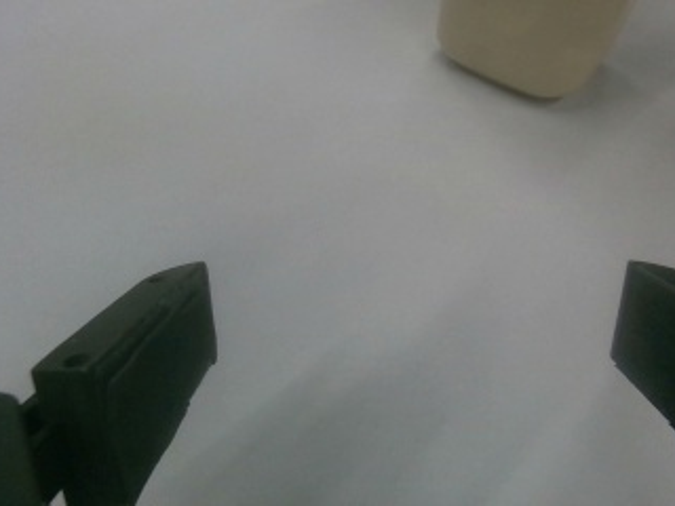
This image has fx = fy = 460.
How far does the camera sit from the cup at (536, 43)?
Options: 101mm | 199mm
199mm
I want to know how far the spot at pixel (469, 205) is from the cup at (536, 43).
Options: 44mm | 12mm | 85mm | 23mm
85mm
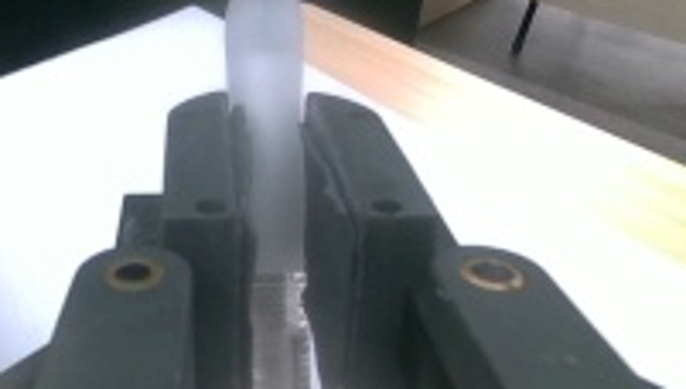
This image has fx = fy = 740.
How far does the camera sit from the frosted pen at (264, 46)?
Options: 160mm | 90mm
90mm
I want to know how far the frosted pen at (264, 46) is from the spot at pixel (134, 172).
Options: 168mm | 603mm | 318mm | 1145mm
318mm
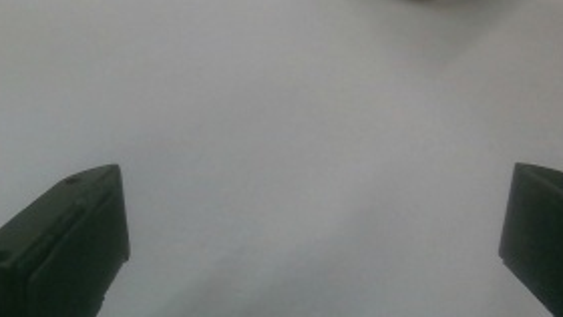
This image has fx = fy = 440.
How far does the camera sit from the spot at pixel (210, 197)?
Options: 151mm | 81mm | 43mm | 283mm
151mm
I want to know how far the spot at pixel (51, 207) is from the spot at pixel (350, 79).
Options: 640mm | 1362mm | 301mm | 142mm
142mm
